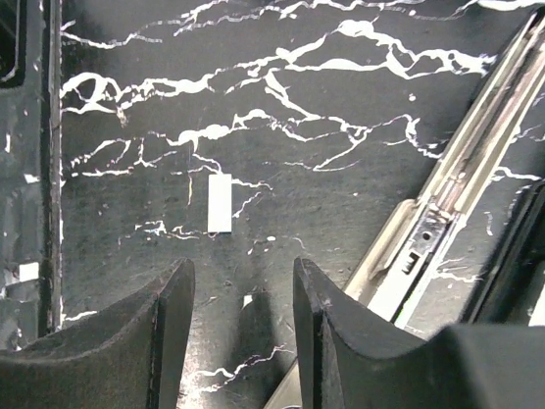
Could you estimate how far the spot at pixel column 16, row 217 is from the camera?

approx. 23.3 centimeters

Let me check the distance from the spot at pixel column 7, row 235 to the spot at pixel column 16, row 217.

approx. 1.1 centimeters

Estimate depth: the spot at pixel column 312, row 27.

approx. 26.8 centimeters

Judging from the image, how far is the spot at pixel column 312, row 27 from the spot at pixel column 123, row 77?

approx. 12.0 centimeters

